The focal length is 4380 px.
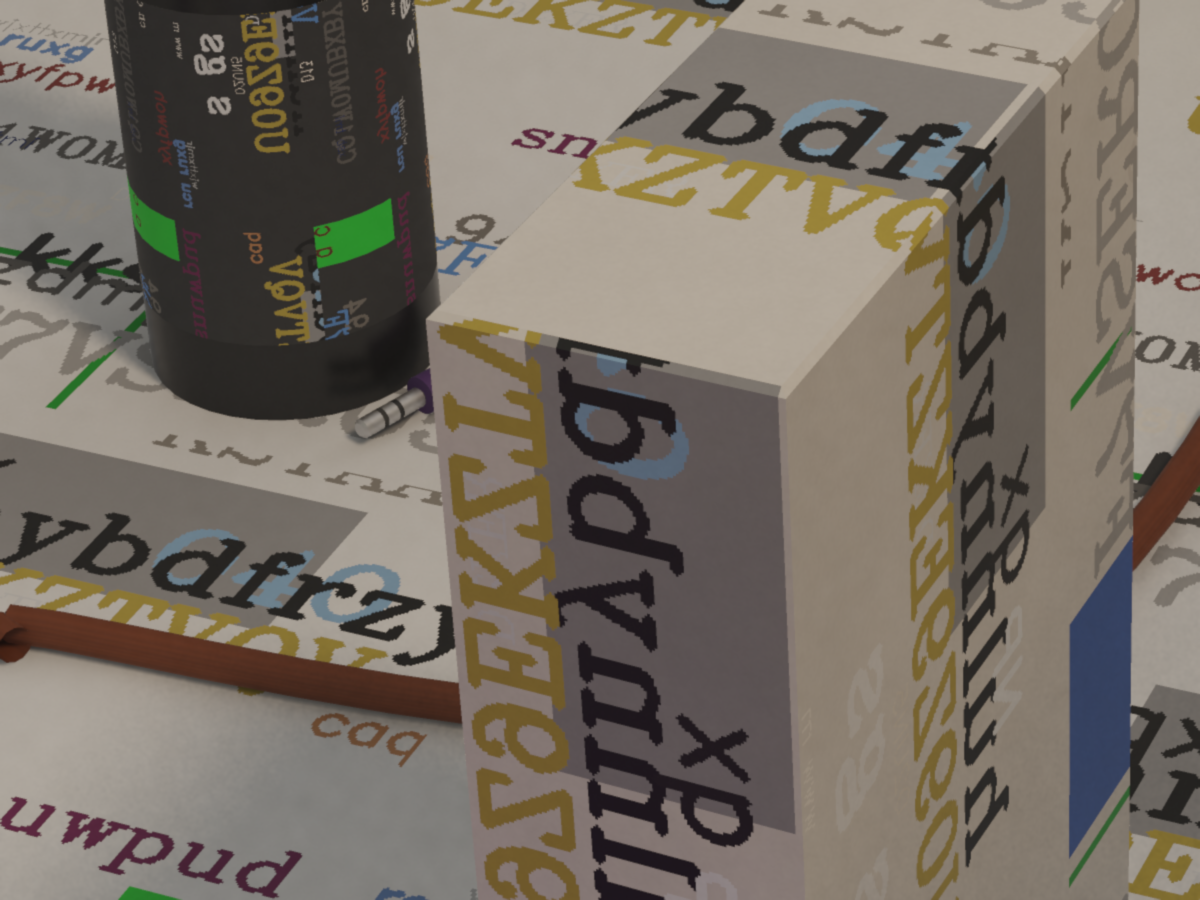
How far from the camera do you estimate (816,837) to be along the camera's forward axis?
446 millimetres

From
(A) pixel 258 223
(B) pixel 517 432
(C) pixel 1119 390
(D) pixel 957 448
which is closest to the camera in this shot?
(B) pixel 517 432

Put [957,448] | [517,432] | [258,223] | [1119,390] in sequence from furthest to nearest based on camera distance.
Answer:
[258,223] → [1119,390] → [957,448] → [517,432]

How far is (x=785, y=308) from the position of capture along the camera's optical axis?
426 mm

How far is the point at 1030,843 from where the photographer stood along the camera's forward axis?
20.09 inches

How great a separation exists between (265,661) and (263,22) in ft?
0.345

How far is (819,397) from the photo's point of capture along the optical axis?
42.2cm

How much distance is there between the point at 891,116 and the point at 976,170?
1.4 cm

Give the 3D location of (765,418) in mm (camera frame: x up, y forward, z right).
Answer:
(3, 416, 16)

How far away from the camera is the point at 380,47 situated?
71.7 cm

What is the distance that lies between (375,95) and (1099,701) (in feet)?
0.775

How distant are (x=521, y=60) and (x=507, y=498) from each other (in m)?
0.420

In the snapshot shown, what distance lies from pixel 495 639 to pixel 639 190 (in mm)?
48

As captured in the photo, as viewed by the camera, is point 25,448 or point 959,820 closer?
point 959,820

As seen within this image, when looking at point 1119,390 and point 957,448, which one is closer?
point 957,448

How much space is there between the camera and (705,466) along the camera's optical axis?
1.388ft

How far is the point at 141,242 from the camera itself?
74.2cm

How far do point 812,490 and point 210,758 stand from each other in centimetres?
25.6

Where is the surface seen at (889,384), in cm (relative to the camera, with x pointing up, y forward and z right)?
(0.7, 43.8, 2.9)

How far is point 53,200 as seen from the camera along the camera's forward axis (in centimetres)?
81.3

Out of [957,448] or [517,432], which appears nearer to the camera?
[517,432]

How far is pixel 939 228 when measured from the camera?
441mm

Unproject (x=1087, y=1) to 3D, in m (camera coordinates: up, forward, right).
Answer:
(0.049, 0.477, 0.053)
